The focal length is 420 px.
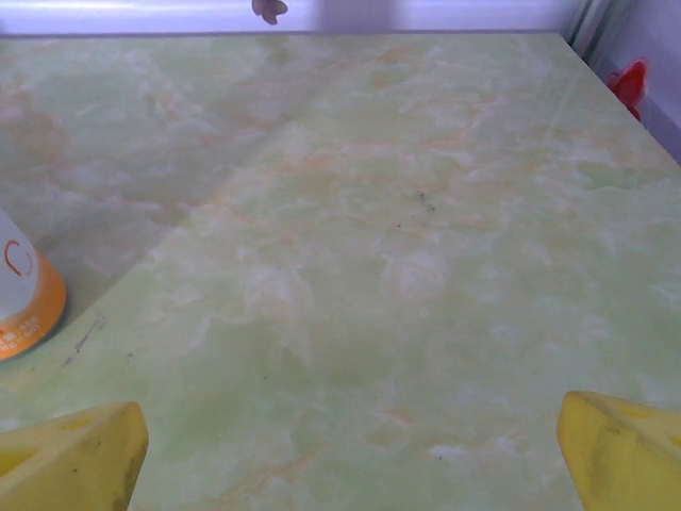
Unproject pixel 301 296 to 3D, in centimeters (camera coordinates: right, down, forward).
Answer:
(-2.1, 2.0, 20.6)

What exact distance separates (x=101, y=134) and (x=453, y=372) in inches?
10.58

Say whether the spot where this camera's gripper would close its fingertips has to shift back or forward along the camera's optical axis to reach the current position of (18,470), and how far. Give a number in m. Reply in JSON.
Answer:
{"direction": "back", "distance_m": 0.029}

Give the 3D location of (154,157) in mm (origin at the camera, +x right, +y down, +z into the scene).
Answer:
(-122, -64, 266)

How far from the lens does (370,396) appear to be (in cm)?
17.7

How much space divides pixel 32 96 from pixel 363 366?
0.315 metres

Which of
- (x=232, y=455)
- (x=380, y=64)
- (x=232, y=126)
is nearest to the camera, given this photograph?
(x=232, y=455)

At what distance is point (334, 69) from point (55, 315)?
0.272 m

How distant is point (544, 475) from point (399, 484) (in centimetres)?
5.7

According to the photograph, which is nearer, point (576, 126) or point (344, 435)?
point (344, 435)

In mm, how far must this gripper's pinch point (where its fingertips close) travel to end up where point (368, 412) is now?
85

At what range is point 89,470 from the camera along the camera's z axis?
75mm

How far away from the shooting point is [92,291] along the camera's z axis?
0.202 meters

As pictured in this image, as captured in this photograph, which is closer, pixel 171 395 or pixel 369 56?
pixel 171 395

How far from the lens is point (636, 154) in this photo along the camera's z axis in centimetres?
29.0

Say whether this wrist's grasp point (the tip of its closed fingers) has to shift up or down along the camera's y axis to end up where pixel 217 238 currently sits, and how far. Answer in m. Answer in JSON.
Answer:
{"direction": "up", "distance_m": 0.046}

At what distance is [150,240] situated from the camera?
224 millimetres

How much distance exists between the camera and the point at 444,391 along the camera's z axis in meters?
0.179

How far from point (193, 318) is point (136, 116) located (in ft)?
0.586

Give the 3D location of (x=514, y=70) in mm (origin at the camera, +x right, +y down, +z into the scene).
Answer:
(148, -161, 357)

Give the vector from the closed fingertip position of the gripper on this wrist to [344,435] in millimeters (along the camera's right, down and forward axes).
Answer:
(-1, 36, 73)

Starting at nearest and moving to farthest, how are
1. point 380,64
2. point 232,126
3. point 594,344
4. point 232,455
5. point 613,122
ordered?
1. point 232,455
2. point 594,344
3. point 232,126
4. point 613,122
5. point 380,64

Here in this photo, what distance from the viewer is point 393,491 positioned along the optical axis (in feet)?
0.507

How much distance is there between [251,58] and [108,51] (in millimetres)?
122

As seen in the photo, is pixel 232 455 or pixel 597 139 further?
pixel 597 139

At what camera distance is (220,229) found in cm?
23.0

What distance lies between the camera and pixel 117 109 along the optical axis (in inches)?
11.70
